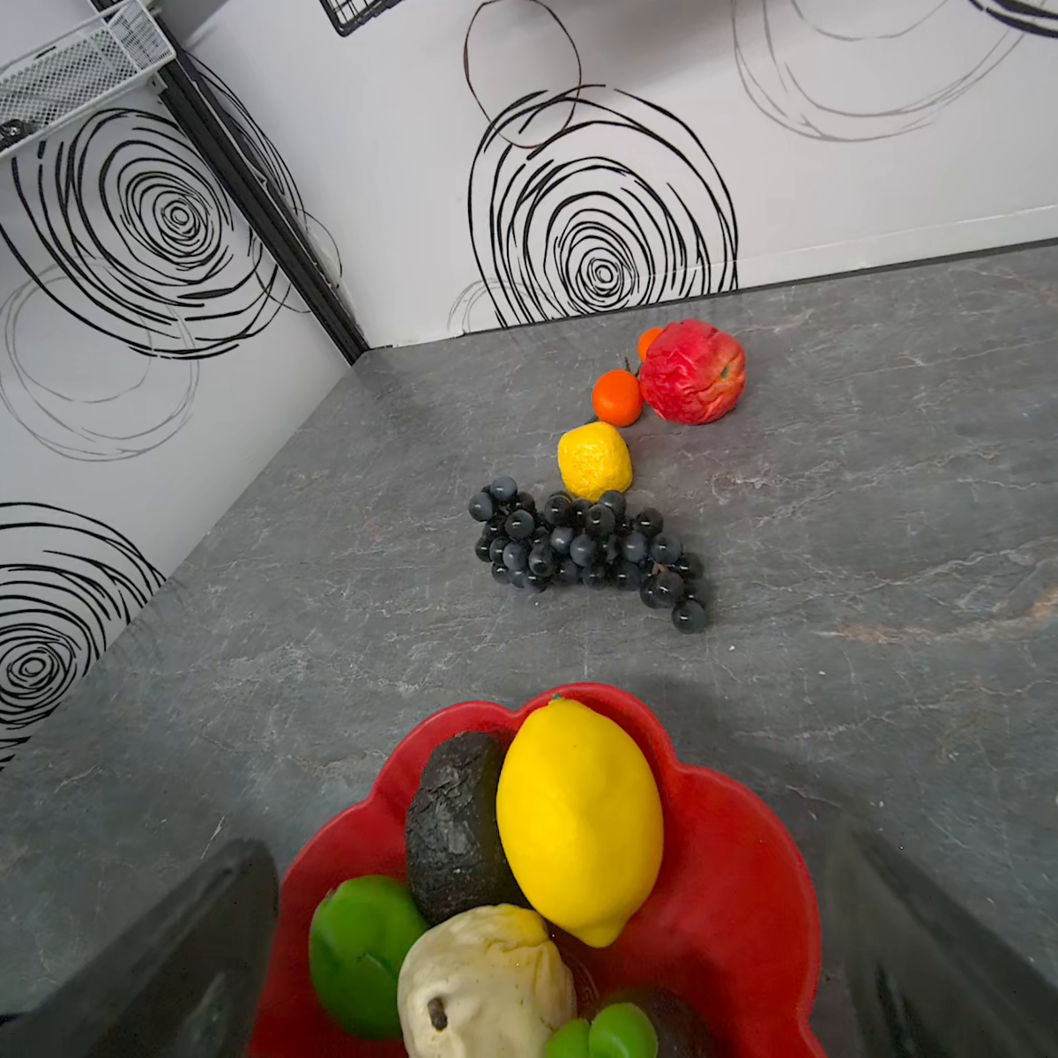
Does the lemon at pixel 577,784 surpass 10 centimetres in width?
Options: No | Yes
No
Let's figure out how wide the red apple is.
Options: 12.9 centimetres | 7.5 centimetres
7.5 centimetres
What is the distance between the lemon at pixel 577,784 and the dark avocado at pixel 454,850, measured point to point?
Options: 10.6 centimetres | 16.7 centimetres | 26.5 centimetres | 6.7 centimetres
6.7 centimetres
